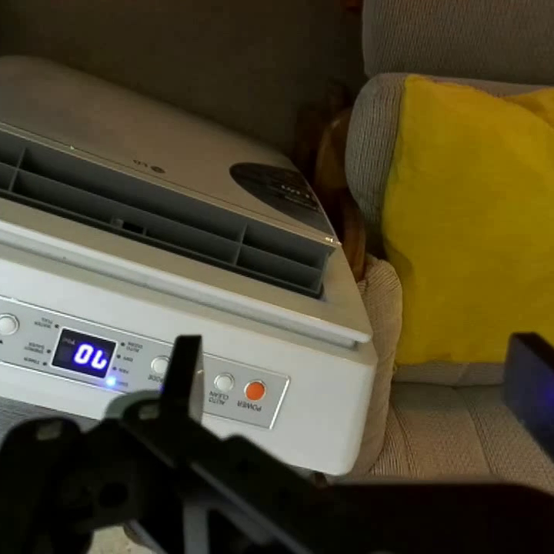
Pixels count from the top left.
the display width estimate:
4 cm
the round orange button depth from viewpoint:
45 cm
